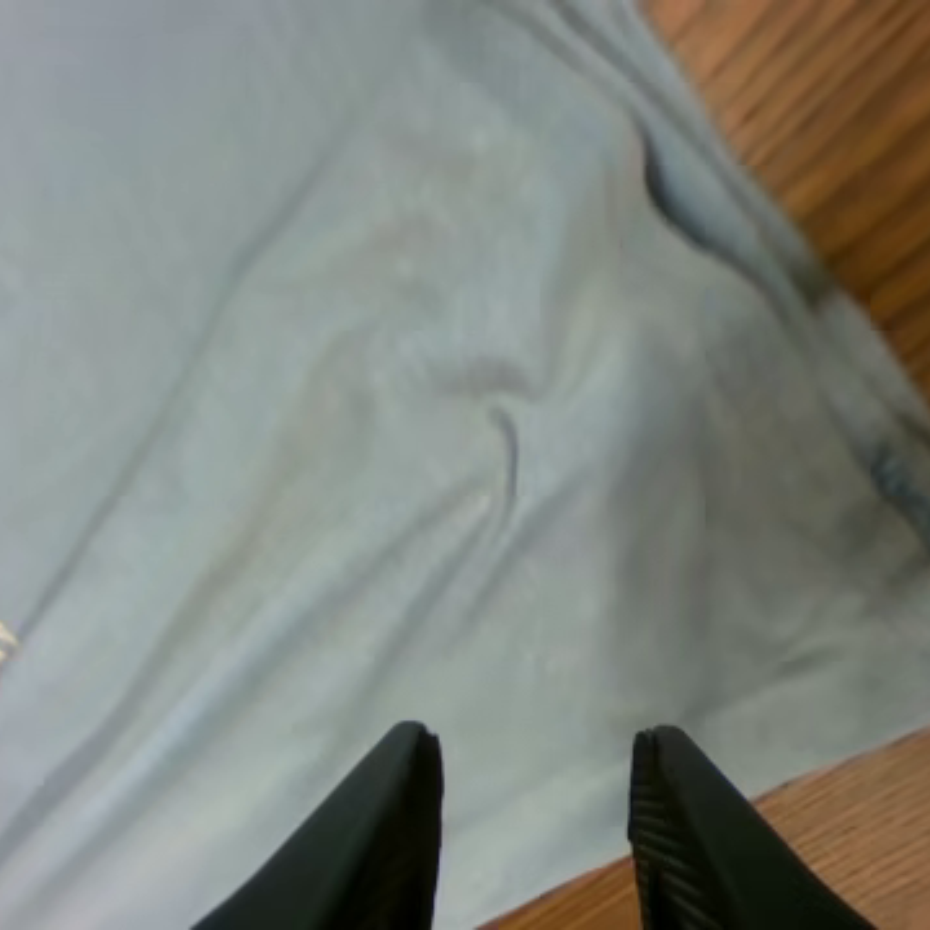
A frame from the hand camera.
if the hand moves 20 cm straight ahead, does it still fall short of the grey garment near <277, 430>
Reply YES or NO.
NO
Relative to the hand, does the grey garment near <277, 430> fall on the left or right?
left
